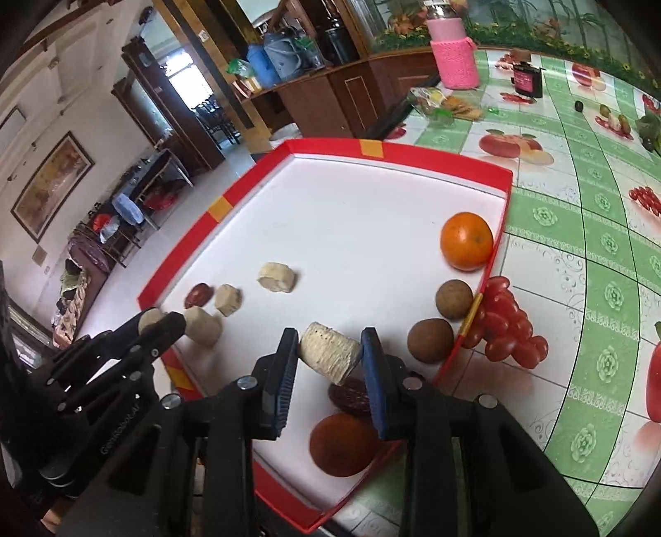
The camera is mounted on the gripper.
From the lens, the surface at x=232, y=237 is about 24.9 centimetres away.
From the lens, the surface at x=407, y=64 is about 90.8 centimetres away.
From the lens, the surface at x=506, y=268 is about 13.7 centimetres away.
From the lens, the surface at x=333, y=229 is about 20.4 centimetres away.
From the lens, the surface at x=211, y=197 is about 245.6 centimetres away.
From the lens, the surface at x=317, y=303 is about 16.9 centimetres away.
